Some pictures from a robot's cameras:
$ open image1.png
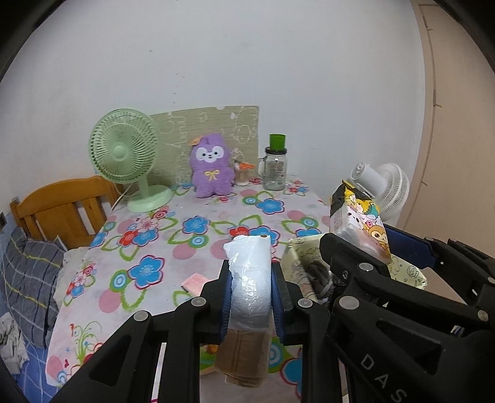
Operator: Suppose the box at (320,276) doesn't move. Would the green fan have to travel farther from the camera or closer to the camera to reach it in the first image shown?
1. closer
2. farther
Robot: 1
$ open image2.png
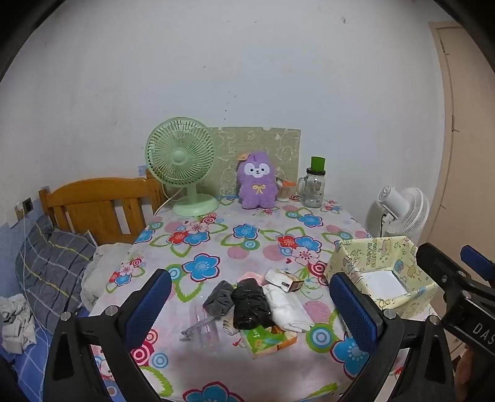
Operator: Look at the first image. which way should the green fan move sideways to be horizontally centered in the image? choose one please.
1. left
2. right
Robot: 2
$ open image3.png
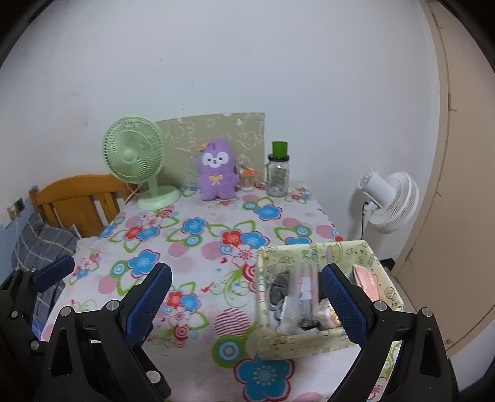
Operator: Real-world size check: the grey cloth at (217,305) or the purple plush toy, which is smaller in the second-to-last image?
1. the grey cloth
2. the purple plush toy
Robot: 1
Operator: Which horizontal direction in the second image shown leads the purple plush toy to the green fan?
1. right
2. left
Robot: 2
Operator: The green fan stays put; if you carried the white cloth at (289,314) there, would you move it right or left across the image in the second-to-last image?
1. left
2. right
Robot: 1
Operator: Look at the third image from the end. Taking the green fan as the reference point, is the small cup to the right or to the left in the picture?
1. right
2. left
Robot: 1
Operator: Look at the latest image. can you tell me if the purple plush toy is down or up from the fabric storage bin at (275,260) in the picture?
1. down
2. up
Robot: 2
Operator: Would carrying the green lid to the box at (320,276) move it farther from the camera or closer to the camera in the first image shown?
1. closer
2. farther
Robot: 1
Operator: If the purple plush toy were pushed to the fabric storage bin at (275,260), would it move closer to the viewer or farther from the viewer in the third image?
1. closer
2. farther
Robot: 1
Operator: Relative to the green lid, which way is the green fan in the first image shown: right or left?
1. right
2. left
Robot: 2
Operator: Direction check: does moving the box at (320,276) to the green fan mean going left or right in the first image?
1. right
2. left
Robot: 2
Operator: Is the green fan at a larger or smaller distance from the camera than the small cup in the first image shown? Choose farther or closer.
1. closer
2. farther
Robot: 1
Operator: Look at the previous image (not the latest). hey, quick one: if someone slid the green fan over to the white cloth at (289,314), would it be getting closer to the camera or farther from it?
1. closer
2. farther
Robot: 1
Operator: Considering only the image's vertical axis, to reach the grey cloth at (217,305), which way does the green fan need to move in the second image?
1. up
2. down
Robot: 2
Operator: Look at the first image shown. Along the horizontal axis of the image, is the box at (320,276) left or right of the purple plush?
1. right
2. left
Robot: 1
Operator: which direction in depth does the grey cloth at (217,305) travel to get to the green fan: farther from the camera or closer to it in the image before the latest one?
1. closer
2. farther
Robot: 2
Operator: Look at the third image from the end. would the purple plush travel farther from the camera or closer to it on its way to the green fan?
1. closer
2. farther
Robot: 1
